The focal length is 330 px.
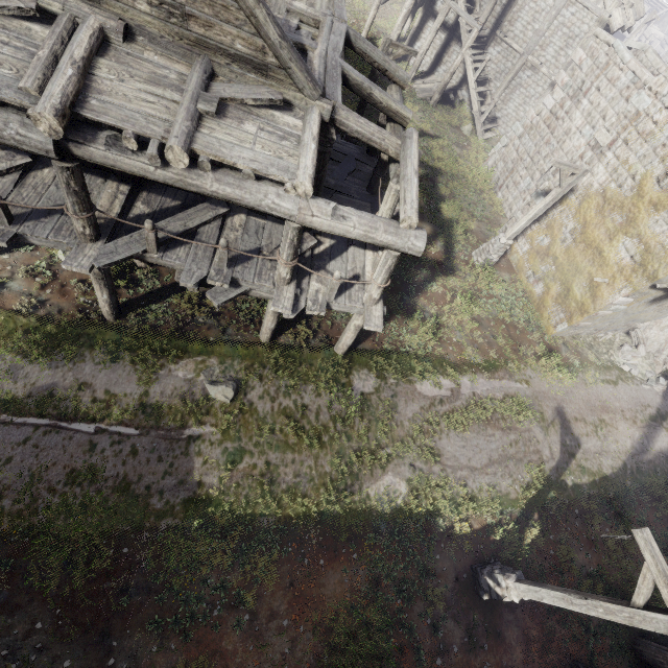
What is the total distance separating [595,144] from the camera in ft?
41.6

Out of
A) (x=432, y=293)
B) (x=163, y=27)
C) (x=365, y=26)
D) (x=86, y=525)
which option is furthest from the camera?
(x=365, y=26)

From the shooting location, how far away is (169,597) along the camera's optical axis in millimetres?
7133

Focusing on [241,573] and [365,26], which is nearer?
[241,573]

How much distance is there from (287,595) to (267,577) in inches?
25.9

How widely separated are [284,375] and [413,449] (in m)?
4.56

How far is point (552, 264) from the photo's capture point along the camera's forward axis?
14.2 m

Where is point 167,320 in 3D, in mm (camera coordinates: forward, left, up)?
(9953, 4961, 389)

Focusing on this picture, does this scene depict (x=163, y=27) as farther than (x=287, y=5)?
No

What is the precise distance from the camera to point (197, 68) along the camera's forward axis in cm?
633

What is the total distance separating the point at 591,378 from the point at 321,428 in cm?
1171

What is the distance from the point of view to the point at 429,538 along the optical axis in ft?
30.3

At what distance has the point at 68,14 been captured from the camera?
5.77 metres

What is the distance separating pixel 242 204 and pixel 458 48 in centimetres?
2418

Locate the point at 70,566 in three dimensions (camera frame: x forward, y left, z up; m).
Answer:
(6.61, 5.22, -4.60)

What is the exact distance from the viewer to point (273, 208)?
667cm

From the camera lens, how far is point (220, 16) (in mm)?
6020

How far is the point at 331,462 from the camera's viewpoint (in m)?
9.32

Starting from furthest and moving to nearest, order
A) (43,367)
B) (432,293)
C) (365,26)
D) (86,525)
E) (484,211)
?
(365,26)
(484,211)
(432,293)
(43,367)
(86,525)

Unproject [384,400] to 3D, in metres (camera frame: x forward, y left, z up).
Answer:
(10.69, -1.62, -2.12)

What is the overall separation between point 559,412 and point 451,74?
20.9m

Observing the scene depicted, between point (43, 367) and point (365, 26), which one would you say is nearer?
point (43, 367)

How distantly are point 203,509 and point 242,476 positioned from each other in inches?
43.9
